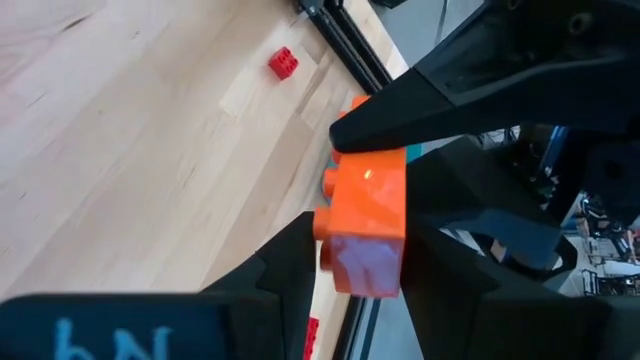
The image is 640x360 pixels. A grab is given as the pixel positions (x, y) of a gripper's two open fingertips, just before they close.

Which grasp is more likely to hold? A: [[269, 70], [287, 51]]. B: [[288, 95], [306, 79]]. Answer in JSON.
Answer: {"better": "A", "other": "misses"}

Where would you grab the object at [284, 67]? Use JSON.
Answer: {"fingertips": [[268, 48], [292, 79]]}

